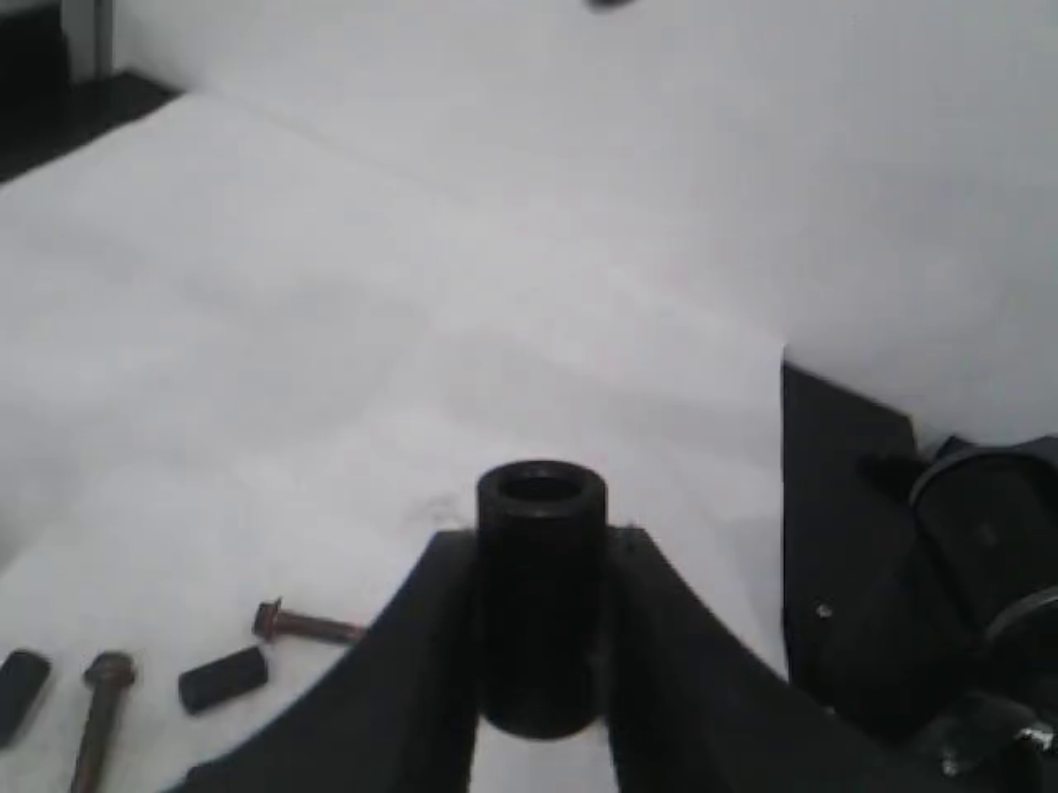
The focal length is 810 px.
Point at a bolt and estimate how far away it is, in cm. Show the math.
Position in the image: (306, 626)
Endpoints: (255, 618), (359, 625)
Size in pixels = sqrt((359 - 255)^2 + (625 - 618)^2) = 104 px
Physical size ≈ 4.7 cm
Distance = focal length * physical size / size in pixels = 810 * 4.7 / 104 = 36.6 cm
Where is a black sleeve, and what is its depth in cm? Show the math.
Position in the image: (543, 620)
Endpoints: (542, 461), (542, 739)
Size in pixels = 739 - 461 = 278 px
Physical size ≈ 3.6 cm
Distance = focal length * physical size / size in pixels = 810 * 3.6 / 278 = 10.5 cm
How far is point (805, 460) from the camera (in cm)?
57.4
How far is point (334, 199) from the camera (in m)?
0.65
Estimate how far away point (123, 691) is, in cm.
33.5
